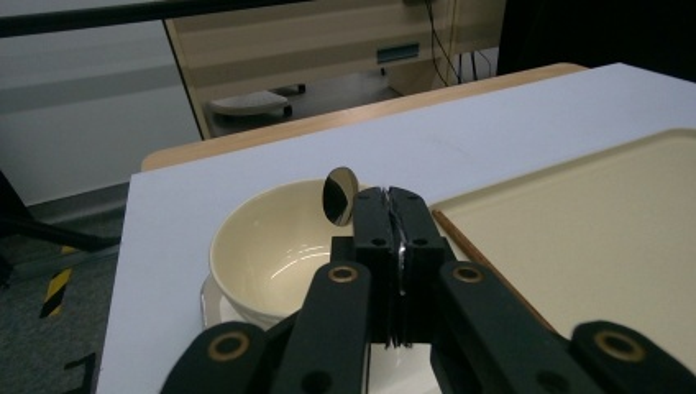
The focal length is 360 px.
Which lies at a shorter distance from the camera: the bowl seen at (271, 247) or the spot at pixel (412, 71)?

The bowl seen at (271, 247) sits closer.

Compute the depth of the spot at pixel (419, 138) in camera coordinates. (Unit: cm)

44.4 cm or so.

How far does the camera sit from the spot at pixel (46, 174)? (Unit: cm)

Roughly 126.6 cm from the viewpoint.

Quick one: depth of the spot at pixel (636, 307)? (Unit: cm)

I'd estimate 23.7 cm.

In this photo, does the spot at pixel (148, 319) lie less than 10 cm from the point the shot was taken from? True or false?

false

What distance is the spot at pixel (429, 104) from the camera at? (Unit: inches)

It's about 23.0 in away.

